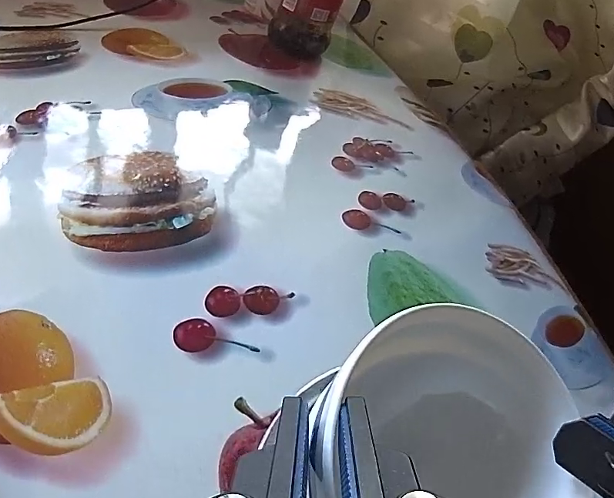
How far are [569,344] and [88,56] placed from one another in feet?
1.452

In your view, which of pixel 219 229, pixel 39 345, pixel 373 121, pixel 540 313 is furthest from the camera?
pixel 373 121

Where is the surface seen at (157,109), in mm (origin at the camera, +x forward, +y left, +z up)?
(325, 109, 103)

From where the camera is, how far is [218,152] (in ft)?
1.027

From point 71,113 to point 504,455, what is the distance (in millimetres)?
325

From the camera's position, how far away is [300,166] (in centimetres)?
33.0

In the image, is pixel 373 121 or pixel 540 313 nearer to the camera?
pixel 540 313

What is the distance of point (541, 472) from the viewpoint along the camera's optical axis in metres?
0.139

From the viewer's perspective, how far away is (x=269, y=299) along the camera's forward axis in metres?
0.246

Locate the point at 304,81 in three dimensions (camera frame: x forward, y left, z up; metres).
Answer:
(0.419, 0.003, 0.155)

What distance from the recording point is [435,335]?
14.2cm

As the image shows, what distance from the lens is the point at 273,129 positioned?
35.0 centimetres

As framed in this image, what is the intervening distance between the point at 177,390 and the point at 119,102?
0.224 meters

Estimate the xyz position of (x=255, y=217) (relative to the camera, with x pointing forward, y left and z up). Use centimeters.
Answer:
(28.2, 3.1, 1.9)

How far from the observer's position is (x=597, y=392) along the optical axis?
0.279 metres

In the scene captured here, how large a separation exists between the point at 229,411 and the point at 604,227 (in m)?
0.954

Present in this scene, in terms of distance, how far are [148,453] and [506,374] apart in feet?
0.469

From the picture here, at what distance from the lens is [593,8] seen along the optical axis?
19.29 inches

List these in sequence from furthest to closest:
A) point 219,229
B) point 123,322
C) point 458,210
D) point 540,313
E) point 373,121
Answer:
1. point 373,121
2. point 458,210
3. point 540,313
4. point 219,229
5. point 123,322

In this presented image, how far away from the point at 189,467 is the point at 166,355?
0.053 meters

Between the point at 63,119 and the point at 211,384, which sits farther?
the point at 63,119

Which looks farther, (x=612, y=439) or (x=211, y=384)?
(x=211, y=384)

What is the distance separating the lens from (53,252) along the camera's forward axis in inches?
8.69
